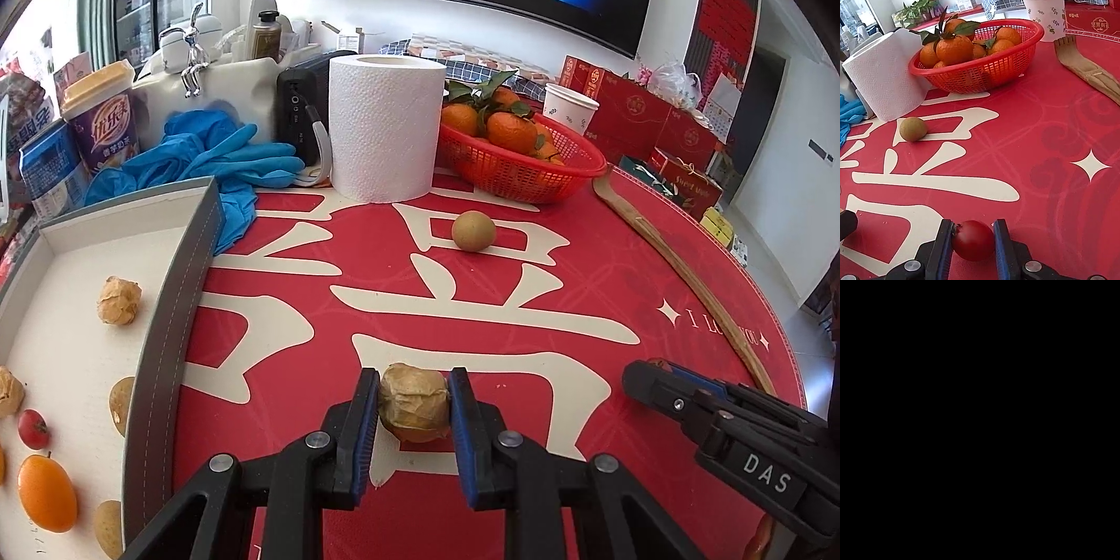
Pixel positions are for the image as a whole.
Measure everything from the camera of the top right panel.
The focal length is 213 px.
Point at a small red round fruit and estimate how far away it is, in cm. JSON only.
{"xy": [973, 240], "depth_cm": 10.7}
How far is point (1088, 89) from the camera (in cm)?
18.5
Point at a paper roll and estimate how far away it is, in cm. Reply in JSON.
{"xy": [884, 80], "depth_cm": 21.6}
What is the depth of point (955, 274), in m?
0.120
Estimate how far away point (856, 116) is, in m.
0.279
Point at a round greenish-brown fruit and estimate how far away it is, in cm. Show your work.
Pixel: (913, 129)
Endpoints: (909, 116), (916, 141)
Apparent span = √((916 − 909)² + (141 − 116)²) = 26 px
Actual span ≈ 2.5 cm
Depth = focal length × actual span ÷ apparent span = 213 × 2.5 ÷ 26 = 20.5 cm
